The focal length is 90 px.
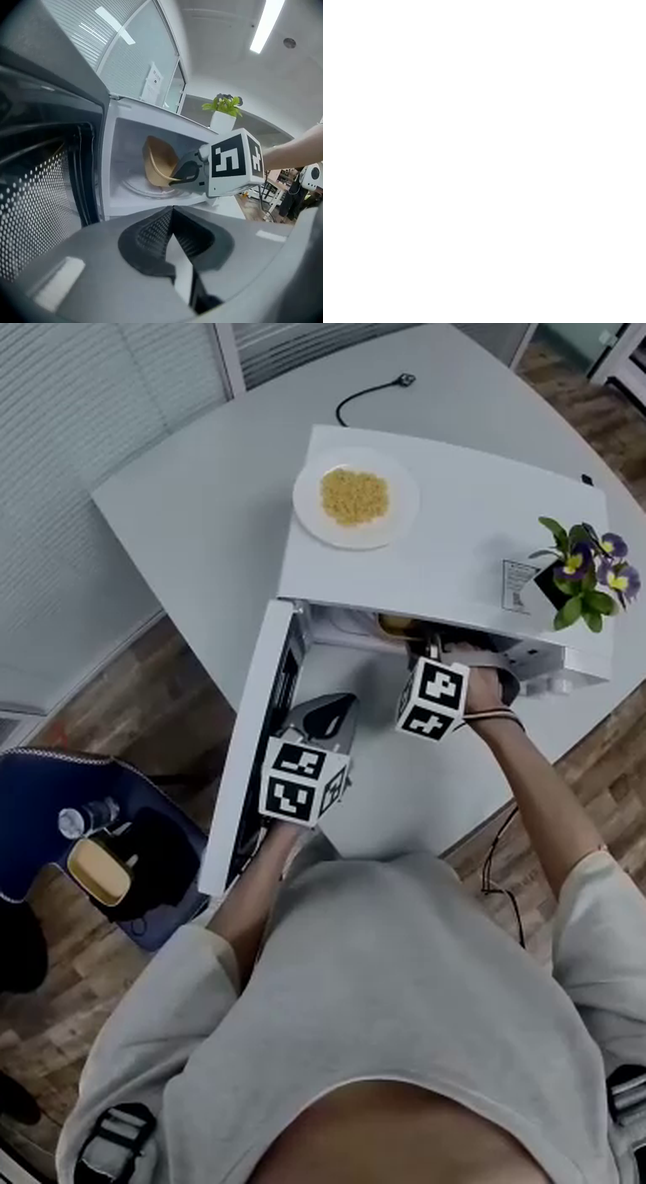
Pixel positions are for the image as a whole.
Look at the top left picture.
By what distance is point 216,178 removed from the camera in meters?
0.117

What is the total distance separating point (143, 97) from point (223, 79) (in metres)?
2.419

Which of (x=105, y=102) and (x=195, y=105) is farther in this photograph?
(x=195, y=105)

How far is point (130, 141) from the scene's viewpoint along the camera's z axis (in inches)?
16.32

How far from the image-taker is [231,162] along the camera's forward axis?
99 mm

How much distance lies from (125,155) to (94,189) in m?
0.324

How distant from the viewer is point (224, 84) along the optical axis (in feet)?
5.690

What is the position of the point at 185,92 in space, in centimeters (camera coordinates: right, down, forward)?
(59.8, -183.8, 212.9)

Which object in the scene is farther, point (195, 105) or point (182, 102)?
point (195, 105)

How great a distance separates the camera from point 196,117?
2.694 m

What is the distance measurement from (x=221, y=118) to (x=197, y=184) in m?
0.208

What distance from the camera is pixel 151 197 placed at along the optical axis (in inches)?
9.71

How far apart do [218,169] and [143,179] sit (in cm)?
25.0

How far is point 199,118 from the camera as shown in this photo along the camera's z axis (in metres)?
2.680

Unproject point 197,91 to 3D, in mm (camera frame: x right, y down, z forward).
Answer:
(911, -1877, 2051)

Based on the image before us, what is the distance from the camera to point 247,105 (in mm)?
1621

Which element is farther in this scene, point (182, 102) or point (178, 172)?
point (182, 102)
